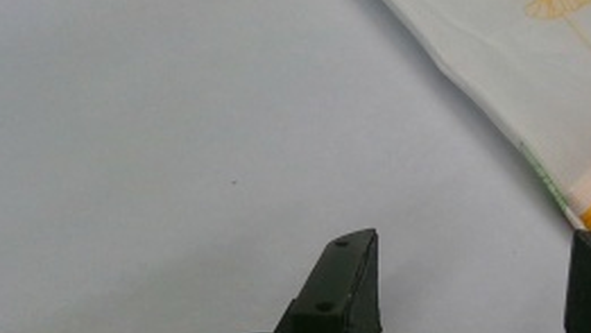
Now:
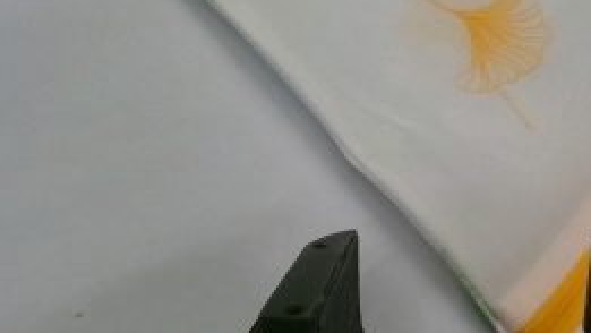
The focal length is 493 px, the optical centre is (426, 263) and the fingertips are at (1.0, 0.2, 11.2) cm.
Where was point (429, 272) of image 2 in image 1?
[505, 167]
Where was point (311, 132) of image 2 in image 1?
[404, 47]
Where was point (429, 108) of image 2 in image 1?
[504, 29]
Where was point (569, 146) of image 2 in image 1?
out of view
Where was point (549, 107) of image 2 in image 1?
out of view
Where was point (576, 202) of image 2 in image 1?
out of view
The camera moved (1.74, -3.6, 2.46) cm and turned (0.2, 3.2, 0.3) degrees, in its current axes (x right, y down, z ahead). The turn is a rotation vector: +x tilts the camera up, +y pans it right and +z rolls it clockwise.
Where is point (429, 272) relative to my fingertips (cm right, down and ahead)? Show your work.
Same point in image 1: (505, 167)
Lens distortion: small
Corrected for the turn = (505, 167) rotated by (-0.2, -3.2, -0.3) degrees = (476, 169)
Parallax in y = 169 - 272 = -103 px
Pixels from centre = 169 - 263 = -94 px
Depth = (focal length × move down - pixels from centre × move ahead) / parallax = (493 × (-3.6) - (-94) × 2.46) / (-103) = (-1774.8 - (-231.24)) / (-103) = -1543.56 / (-103) = 15.0 cm
Right of the camera = (x - centre x) × depth / focal length = (429 - 426) × 15.0 / 493 = 0.1 cm
Down from the camera = (y - centre y) × depth / focal length = (272 - 263) × 15.0 / 493 = 0.3 cm
From the fingertips = (right, down, depth) - fingertips = (0.1, 0.3, 15.0) - (1.0, 0.2, 11.2) = (-0.9, 0.1, 3.8) cm
Between the fingers? no
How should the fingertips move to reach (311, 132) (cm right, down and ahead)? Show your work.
Same point in image 1: (404, 47)
Lens distortion: small
Corrected for the turn = (404, 47) rotated by (-0.2, -3.2, -0.3) degrees = (375, 48)
Parallax in y = 48 - 132 = -84 px
Pixels from centre = 48 - 263 = -215 px
Depth = (focal length × move down - pixels from centre × move ahead) / parallax = (493 × (-3.6) - (-215) × 2.46) / (-84) = (-1774.8 - (-528.9)) / (-84) = -1245.9 / (-84) = 14.8 cm
Right of the camera = (x - centre x) × depth / focal length = (311 - 426) × 14.8 / 493 = -3.5 cm
Down from the camera = (y - centre y) × depth / focal length = (132 - 263) × 14.8 / 493 = -3.9 cm
From the fingertips = (right, down, depth) - fingertips = (-3.5, -3.9, 14.8) - (1.0, 0.2, 11.2) = (-4.5, -4.1, 3.6) cm
Between the fingers? no
